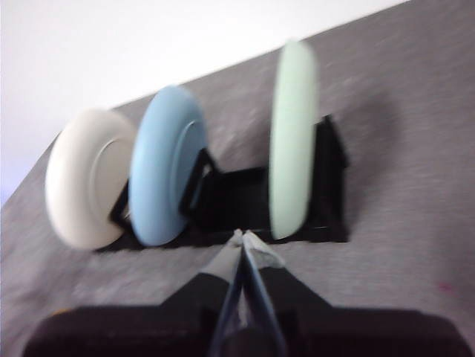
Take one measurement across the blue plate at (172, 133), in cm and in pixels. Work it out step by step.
Actual span ≈ 18.1 cm
Edge pixels: (145, 244), (184, 89)
Span in pixels = √((184 - 145)² + (244 - 89)²) = 160 px
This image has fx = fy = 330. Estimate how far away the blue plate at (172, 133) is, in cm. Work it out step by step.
Depth = focal length × actual span / span in pixels = 330 × 18.1 / 160 = 37.3 cm
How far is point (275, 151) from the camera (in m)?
0.252
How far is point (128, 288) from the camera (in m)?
0.453
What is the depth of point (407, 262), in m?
0.310
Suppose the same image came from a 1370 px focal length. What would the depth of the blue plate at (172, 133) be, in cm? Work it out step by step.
Depth = focal length × actual span / span in pixels = 1370 × 18.1 / 160 = 155.0 cm
